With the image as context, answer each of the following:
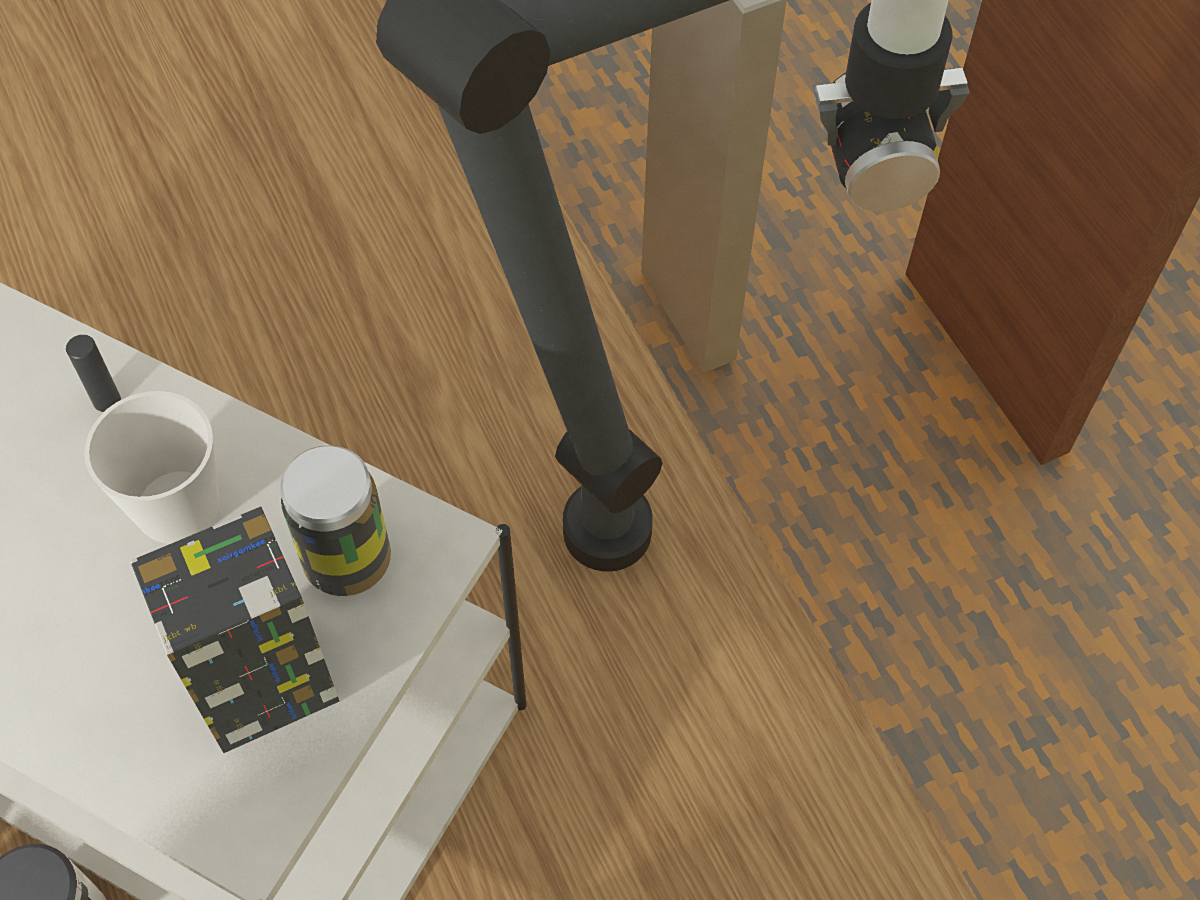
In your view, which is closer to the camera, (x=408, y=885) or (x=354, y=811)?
(x=354, y=811)

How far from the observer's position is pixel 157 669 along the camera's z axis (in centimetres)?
109.4

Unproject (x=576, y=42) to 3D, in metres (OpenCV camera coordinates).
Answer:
(-0.013, -0.223, 0.893)

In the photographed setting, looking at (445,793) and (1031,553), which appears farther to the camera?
(1031,553)

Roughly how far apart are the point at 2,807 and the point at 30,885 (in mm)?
149

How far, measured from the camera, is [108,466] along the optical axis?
1107mm

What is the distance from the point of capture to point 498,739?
1.418 meters

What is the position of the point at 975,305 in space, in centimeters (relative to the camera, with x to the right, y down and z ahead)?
(58.6, -22.5, 255.0)

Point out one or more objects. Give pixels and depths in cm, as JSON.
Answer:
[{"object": "jar", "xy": [335, 520], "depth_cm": 102.8}]

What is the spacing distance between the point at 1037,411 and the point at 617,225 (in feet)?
2.537

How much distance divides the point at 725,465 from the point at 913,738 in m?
0.513

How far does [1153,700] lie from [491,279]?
1266mm

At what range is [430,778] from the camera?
1392mm

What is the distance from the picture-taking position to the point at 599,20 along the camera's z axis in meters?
0.899

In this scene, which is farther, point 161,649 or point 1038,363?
point 1038,363

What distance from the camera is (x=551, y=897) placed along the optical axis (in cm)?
135.6

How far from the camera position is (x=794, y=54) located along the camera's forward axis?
2.987 m

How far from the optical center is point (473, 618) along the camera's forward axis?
1290mm
